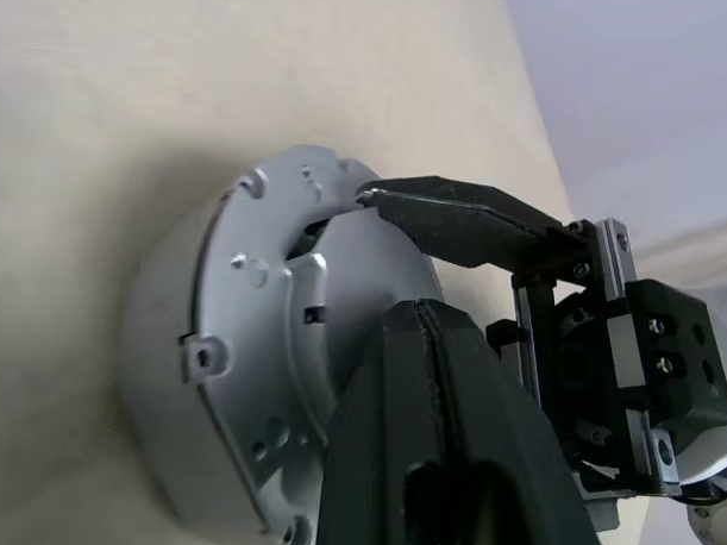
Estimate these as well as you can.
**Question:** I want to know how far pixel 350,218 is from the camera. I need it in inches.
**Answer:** 4.2 inches

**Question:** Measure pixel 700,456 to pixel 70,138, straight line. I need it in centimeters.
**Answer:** 18.7 centimeters

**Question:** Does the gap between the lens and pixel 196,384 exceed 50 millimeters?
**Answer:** yes

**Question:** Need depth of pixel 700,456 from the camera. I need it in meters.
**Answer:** 0.133 meters

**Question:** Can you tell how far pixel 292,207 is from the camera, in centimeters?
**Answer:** 10.1 centimeters

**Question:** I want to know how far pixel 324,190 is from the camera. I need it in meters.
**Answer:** 0.112 meters

